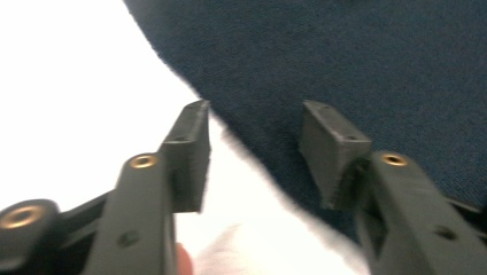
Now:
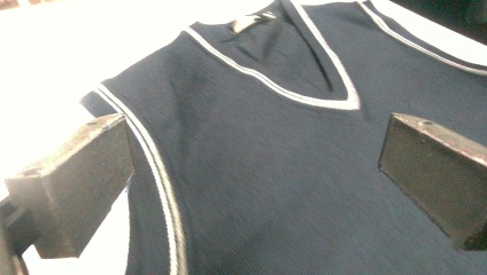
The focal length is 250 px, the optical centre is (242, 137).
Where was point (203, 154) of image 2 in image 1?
out of view
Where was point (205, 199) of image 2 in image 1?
out of view
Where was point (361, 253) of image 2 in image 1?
out of view
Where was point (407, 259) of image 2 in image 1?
out of view
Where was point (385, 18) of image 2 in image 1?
out of view
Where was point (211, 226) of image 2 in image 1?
out of view
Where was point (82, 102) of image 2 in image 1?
out of view
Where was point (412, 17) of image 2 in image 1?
out of view
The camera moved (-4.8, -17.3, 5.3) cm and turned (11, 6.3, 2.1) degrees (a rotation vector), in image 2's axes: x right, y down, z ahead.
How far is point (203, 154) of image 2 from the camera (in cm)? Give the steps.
Same point in image 1: out of view, so can't triangulate
Depth ≈ 18.0 cm
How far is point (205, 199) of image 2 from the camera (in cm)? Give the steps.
Same point in image 1: out of view, so can't triangulate
Depth ≈ 15.9 cm
